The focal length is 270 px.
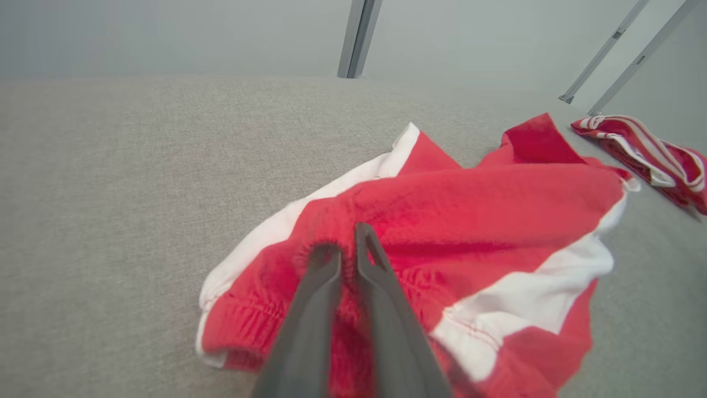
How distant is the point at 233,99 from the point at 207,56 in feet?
1.161

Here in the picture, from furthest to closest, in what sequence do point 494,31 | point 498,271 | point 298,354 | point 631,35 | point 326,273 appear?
1. point 631,35
2. point 494,31
3. point 498,271
4. point 326,273
5. point 298,354

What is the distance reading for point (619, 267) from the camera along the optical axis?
0.665ft

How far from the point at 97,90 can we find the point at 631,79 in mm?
1424

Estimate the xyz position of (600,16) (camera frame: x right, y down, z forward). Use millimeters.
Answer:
(814, -633, 830)

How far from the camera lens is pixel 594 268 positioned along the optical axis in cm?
14.1

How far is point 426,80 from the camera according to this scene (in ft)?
2.495

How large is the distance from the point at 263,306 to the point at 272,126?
158mm

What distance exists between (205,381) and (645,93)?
1395 millimetres

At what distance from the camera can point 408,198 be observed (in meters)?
0.129

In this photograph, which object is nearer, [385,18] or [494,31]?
[385,18]

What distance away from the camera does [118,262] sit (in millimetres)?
119

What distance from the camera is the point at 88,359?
0.310 feet

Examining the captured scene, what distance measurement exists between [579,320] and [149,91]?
12.97 inches

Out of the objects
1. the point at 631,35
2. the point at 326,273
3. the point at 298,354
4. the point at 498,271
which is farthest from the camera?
the point at 631,35

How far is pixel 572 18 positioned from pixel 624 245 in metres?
0.955

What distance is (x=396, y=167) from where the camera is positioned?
165 mm

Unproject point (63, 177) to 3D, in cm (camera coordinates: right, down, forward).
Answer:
(-15.8, -1.8, 14.2)

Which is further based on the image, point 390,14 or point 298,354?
point 390,14

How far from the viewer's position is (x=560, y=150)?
0.224 metres

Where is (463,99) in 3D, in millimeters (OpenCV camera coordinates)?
(152, -150, 365)

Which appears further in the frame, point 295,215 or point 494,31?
point 494,31

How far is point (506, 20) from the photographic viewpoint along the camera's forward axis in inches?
28.00
